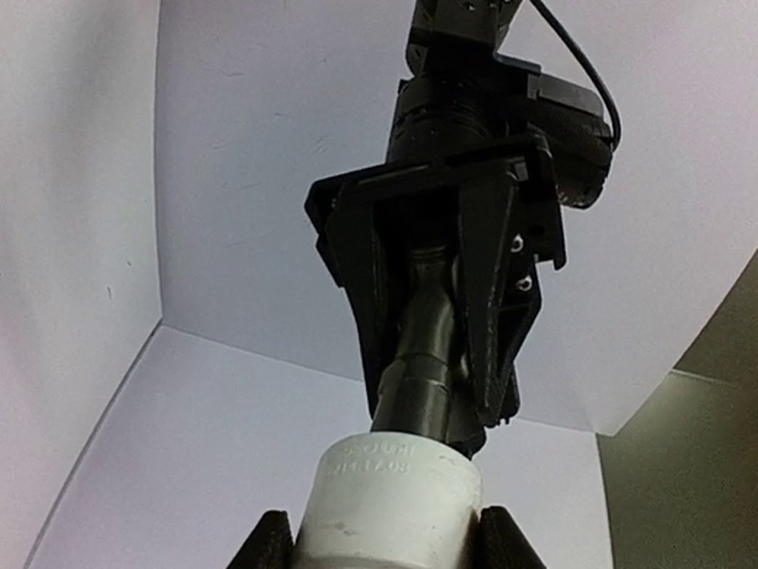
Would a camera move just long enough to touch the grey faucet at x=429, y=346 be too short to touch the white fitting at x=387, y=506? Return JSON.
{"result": "no"}
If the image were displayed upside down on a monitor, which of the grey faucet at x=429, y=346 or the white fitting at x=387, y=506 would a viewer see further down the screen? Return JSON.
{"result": "the grey faucet"}
